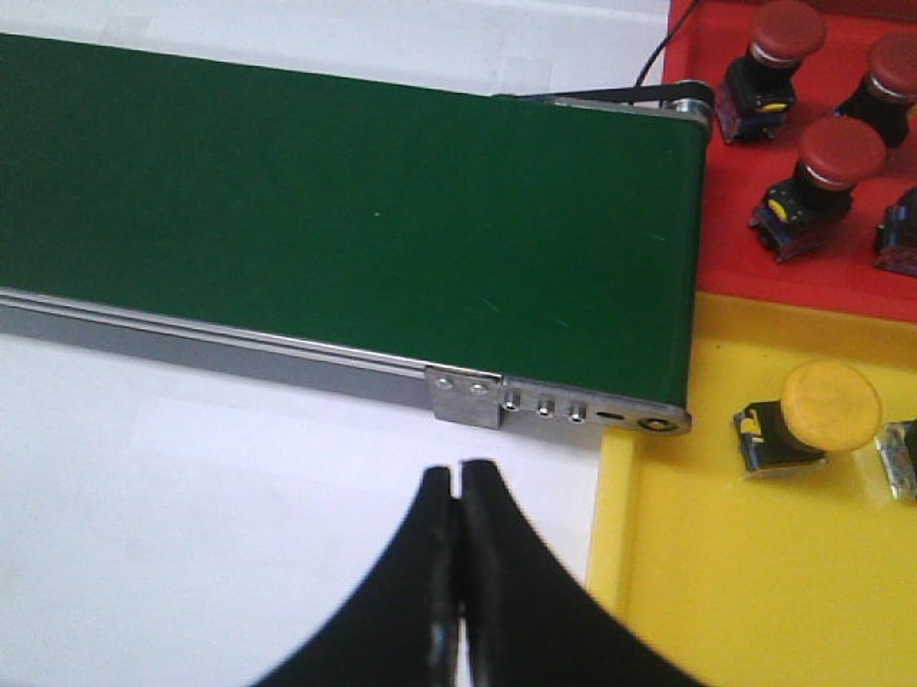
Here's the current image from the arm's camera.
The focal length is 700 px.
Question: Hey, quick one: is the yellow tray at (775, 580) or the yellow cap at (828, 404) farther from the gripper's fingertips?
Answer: the yellow tray

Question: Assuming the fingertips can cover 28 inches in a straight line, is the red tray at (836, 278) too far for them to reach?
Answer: no

